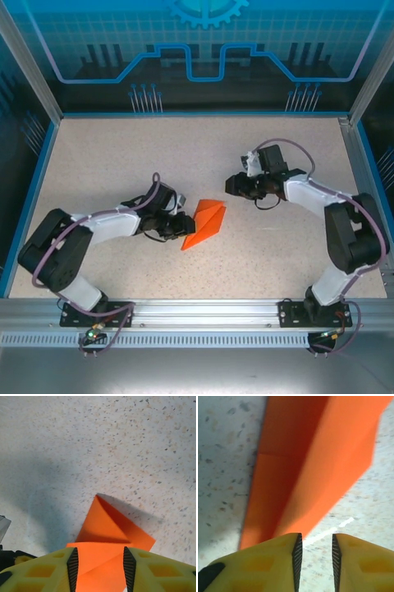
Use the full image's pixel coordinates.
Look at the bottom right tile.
What is the depth value of the paper at pixel (x=319, y=439)? Tell me briefly.

Roughly 0.117 meters.

how much do we shift the wrist sideways to center the fingers on the paper at pixel (x=319, y=439)
Tell me briefly.

For the paper at pixel (x=319, y=439): 0.001 meters right.

How far above or below the gripper's pointing line is the paper at pixel (x=319, y=439) in the wrist camera image? Answer in a sentence.

The paper at pixel (x=319, y=439) is 0.035 meters up.

